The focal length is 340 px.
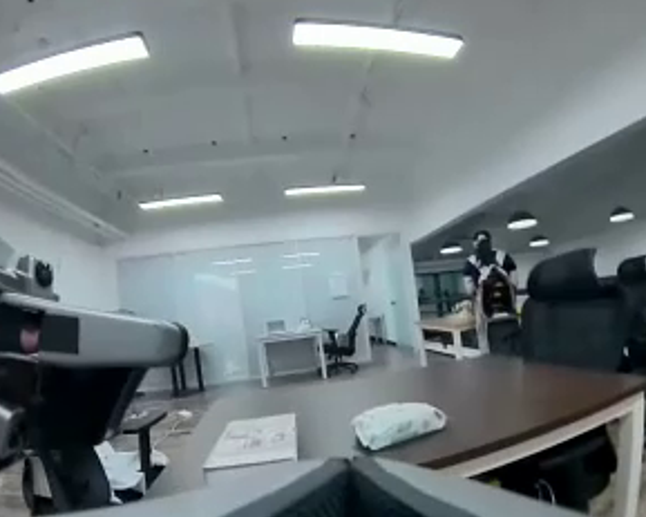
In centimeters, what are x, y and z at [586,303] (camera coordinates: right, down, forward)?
(87.1, 13.2, 91.9)

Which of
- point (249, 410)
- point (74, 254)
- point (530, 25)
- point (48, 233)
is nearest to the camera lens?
point (249, 410)

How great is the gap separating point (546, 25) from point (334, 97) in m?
2.558

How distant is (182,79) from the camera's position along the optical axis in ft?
11.438

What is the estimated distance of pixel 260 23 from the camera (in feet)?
9.517

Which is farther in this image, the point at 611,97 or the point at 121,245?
the point at 121,245

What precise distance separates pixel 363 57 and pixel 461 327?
304.2 cm

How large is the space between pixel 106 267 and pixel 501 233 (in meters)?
7.326

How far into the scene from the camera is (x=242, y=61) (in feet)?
11.138

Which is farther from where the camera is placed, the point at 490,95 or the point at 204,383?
the point at 204,383

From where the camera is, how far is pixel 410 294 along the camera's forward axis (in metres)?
5.732

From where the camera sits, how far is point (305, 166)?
18.839ft

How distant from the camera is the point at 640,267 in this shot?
1.842m

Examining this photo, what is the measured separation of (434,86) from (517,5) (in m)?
1.499

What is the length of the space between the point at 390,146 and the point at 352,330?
3.097 meters

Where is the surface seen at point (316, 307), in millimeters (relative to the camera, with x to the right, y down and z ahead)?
(-118, 835, 5678)

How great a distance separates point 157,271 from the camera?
18.000 feet

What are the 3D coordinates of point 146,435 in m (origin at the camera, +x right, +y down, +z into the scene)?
(-0.735, 0.700, 1.191)

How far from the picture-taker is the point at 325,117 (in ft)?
15.095

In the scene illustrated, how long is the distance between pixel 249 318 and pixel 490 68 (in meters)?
4.942

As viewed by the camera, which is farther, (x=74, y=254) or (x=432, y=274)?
(x=432, y=274)

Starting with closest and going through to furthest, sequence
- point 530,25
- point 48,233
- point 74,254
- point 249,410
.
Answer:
point 249,410 → point 530,25 → point 48,233 → point 74,254

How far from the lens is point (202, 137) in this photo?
4.687 metres
